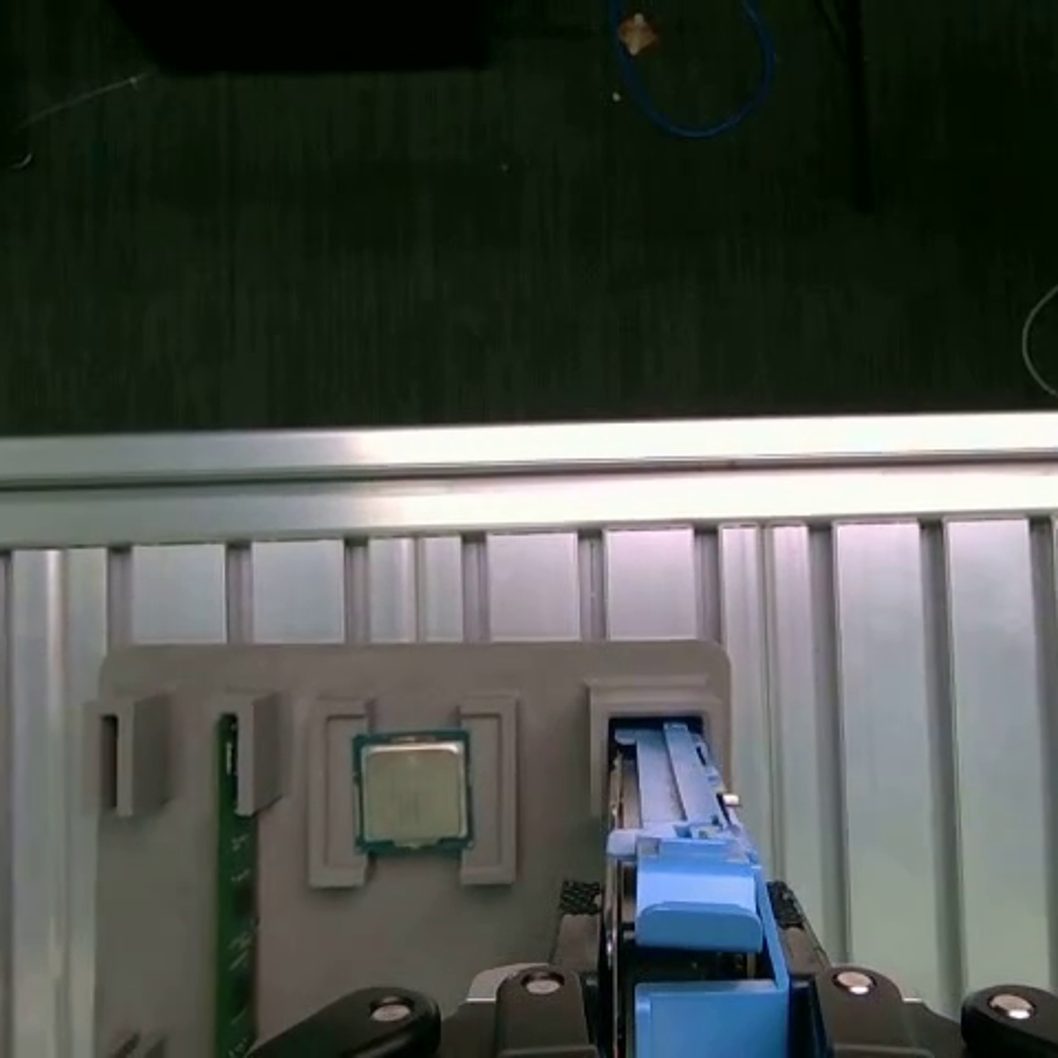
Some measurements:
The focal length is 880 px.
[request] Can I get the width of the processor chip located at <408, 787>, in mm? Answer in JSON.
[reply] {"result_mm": 36}
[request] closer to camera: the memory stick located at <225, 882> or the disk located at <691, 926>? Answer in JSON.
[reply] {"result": "disk"}
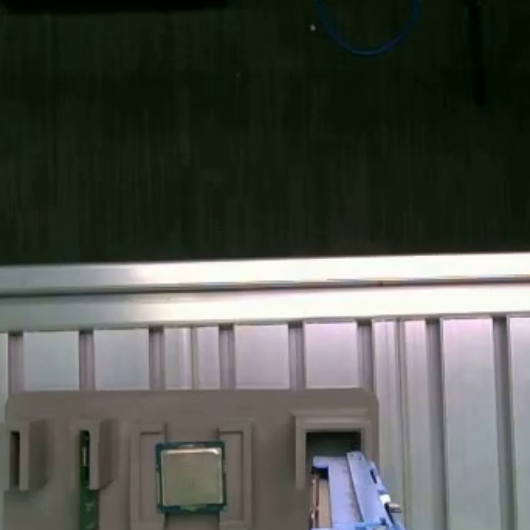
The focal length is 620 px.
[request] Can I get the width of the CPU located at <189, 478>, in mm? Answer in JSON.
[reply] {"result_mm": 35}
